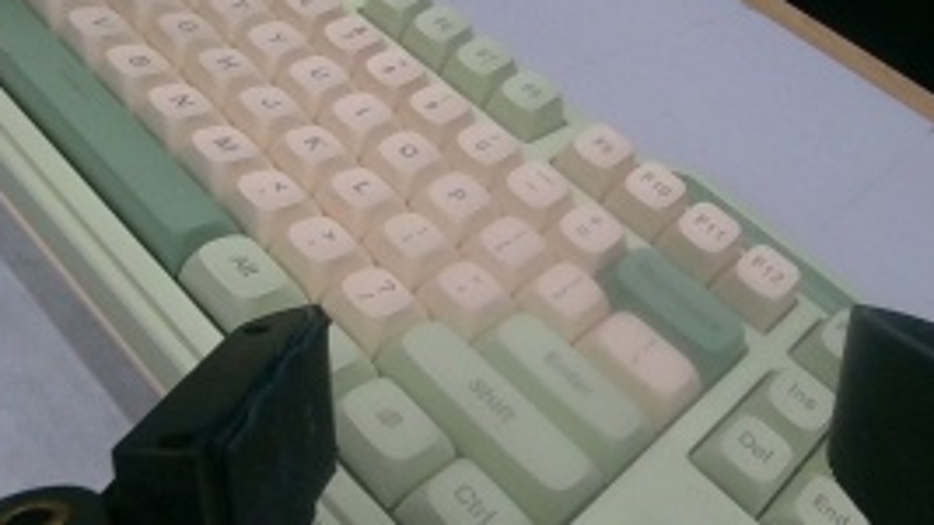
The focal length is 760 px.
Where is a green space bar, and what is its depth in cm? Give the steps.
Location: (110, 148)
Endpoints: (49, 135), (104, 86)
Size in pixels = sqrt((104 - 49)**2 + (135 - 86)**2) = 74 px
Physical size ~ 1.8 cm
Distance from the camera = focal length * physical size / size in pixels = 760 * 1.8 / 74 = 18.5 cm
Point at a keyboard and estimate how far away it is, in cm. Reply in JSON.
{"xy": [264, 138], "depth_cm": 19.1}
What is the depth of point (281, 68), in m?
0.210
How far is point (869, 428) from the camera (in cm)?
9.2
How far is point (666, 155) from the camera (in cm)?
29.3
